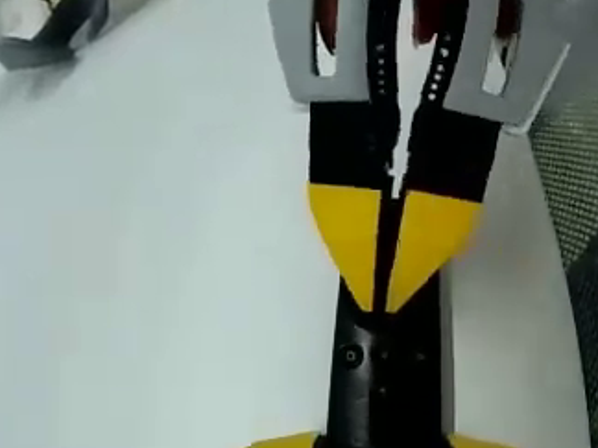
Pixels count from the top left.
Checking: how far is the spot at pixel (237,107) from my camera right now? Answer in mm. 244 mm
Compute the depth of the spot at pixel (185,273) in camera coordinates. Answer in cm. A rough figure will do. 18 cm
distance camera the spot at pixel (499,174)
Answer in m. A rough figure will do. 0.18 m
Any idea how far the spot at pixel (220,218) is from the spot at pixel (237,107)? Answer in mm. 89 mm
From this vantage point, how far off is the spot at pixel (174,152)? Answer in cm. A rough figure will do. 23 cm
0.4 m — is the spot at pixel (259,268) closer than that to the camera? Yep
